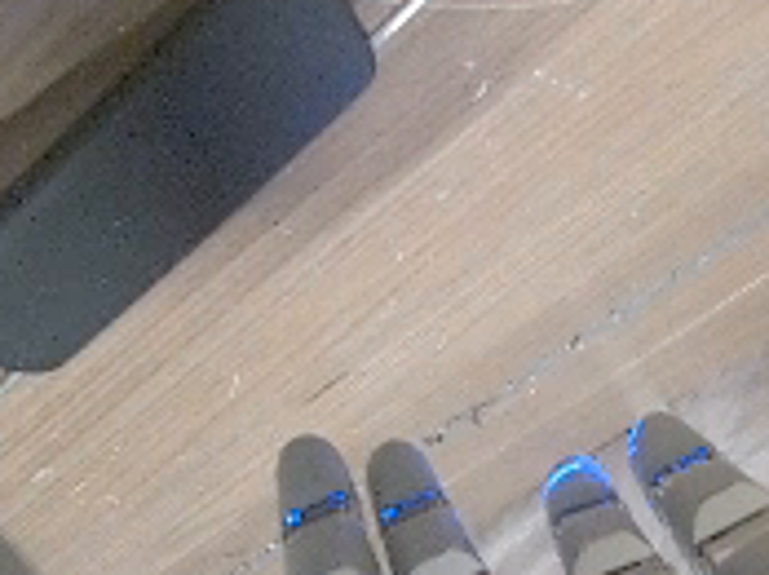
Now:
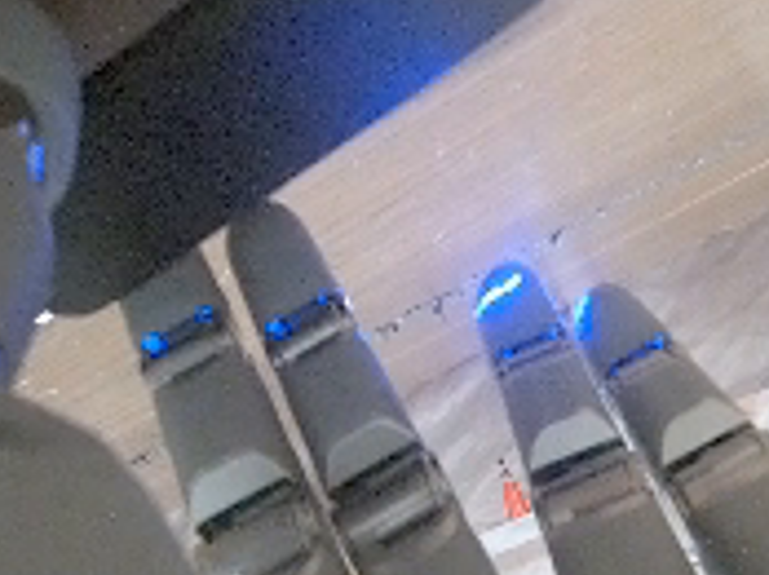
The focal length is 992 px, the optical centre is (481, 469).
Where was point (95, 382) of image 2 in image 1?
[148, 490]
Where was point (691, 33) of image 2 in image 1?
[607, 132]
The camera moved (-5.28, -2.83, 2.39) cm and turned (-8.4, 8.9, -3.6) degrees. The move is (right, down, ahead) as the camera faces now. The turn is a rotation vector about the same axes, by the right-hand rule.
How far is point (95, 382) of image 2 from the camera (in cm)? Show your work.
Same point in image 1: (148, 490)
Lens distortion: small
Without the rotation = (148, 490) rotated by (8.4, -8.9, 3.6) degrees = (-35, 312)
Disparity in x = -35 - 95 = -130 px
Pixels from centre = -35 - 481 = -516 px
Depth = (focal length · move right - pixels from centre · move ahead) / disparity = (992 · (-5.28) - (-516) · 2.39) / (-130) = (-5237.76 - (-1233.24)) / (-130) = -4004.52 / (-130) = 30.8 cm
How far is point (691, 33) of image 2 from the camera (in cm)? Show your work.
Same point in image 1: (607, 132)
Lens distortion: small, but non-square pixels can throw off triangulation
Depth ≈ 24.8 cm
